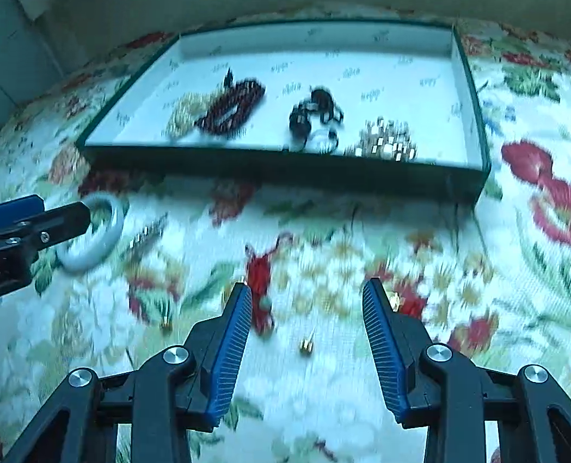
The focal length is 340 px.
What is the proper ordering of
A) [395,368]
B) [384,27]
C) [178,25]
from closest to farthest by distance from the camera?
[395,368], [384,27], [178,25]

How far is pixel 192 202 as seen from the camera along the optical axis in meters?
0.234

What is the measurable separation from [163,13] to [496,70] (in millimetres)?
614

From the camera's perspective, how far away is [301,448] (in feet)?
0.445

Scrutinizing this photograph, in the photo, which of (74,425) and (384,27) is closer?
(74,425)

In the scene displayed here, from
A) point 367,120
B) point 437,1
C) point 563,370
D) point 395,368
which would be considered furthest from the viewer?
point 437,1

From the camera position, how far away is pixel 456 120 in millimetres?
229

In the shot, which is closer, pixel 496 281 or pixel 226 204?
pixel 496 281

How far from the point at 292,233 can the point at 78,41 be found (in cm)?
82.4

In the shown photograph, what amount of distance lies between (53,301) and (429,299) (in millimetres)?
261

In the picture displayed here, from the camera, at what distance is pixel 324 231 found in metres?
0.200

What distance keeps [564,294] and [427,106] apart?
0.594 ft

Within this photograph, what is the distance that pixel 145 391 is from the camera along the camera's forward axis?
0.066 m

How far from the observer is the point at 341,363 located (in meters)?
0.156

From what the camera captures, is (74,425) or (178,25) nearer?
(74,425)

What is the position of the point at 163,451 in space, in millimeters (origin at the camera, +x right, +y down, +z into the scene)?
(-24, 42, 50)

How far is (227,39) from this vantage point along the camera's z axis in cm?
35.1

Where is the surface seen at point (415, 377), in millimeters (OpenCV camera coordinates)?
(31, 36, 71)

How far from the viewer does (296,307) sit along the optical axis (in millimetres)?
178

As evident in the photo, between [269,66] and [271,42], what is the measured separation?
45mm

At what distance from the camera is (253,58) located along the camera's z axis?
0.339 meters

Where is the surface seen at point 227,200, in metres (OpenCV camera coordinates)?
(-0.040, -0.021, 0.229)

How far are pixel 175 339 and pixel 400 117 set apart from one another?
0.226 m
